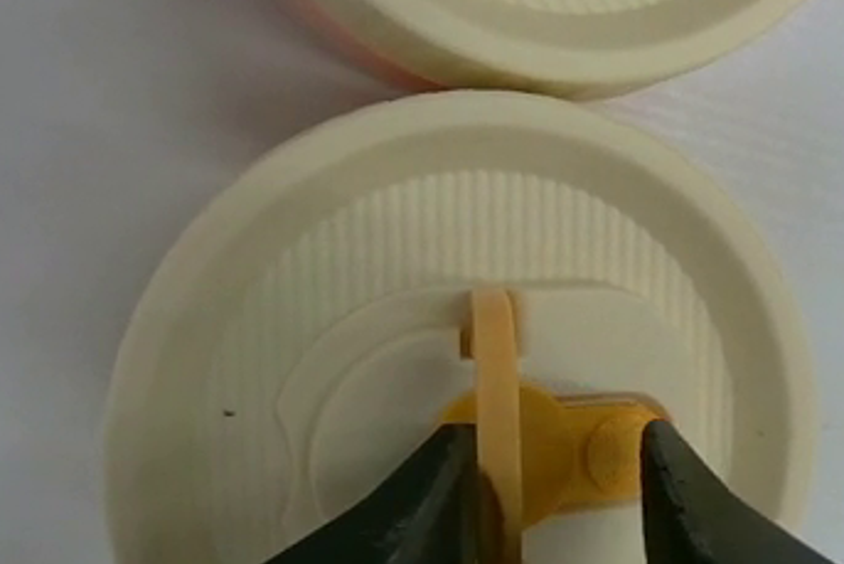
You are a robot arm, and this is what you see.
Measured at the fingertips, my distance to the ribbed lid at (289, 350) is 4 cm.
